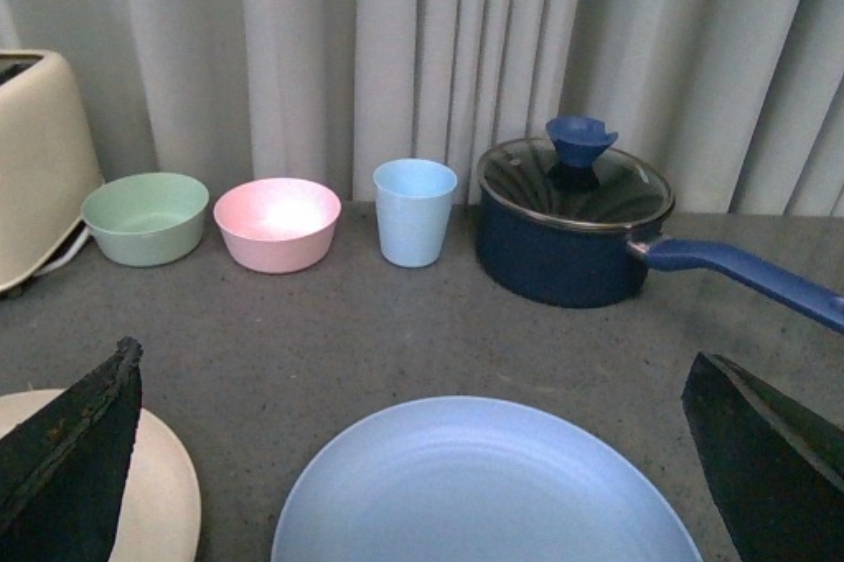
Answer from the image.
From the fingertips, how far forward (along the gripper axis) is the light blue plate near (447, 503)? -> About 176 mm, forward only.
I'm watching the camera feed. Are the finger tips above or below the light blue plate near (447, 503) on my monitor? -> In the image, the finger tips are above the light blue plate near (447, 503).
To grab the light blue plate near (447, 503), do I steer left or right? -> Right, judging by the image.
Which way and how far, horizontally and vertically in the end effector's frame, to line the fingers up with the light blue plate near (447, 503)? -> Move the gripper 46 mm right and 267 mm down.
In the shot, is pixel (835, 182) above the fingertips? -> Yes.
